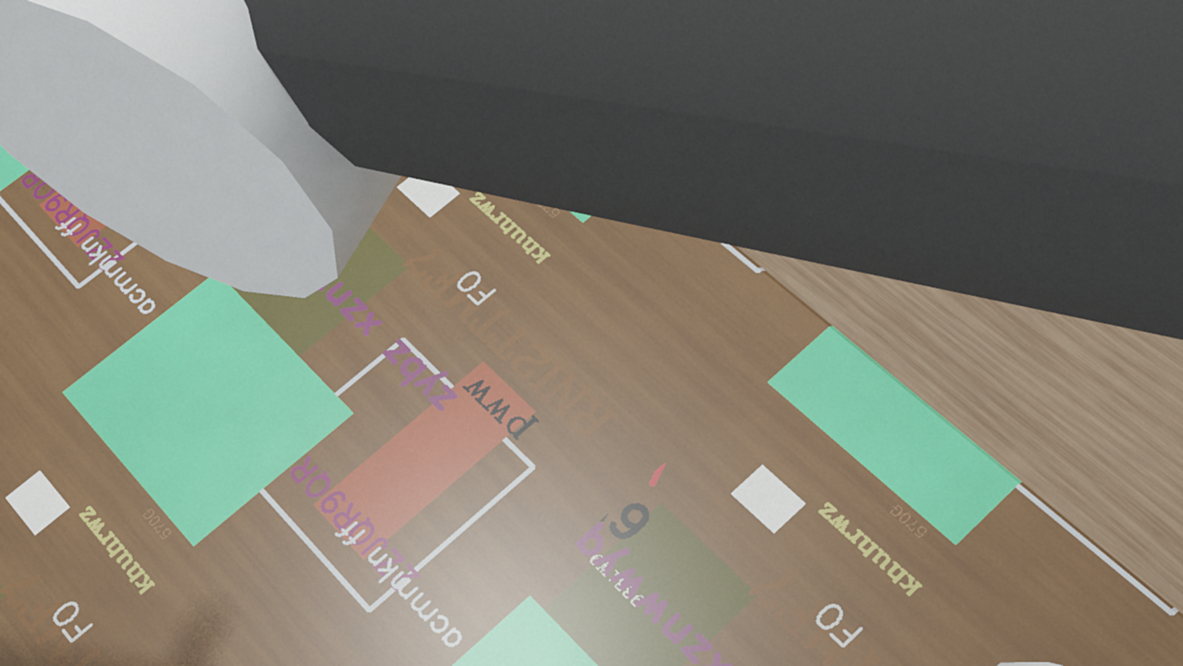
Q1. Which has the larger distance to the camera, pixel (47, 192) or pixel (808, 40)?
A1. pixel (47, 192)

Q2. How much is the distance from pixel (808, 40) to pixel (1045, 663)? Roughly is fine.
A2. around 0.27 meters

Q3. From where the camera stands, is pixel (897, 250) or pixel (1053, 651) closer?
A3. pixel (897, 250)

Q4. Range to pixel (1179, 77)? Roughly is fine.
A4. around 0.14 meters

